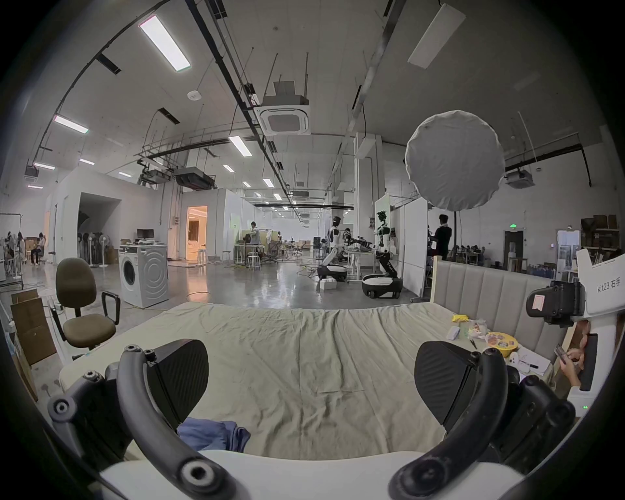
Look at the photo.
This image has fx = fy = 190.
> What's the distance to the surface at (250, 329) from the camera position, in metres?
0.888
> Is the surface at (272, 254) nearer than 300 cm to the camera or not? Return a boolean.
false
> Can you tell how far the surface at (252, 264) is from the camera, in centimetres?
583.4
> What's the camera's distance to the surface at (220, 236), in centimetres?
671.2
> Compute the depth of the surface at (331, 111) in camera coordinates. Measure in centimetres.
488.0
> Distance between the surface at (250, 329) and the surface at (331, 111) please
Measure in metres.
6.414
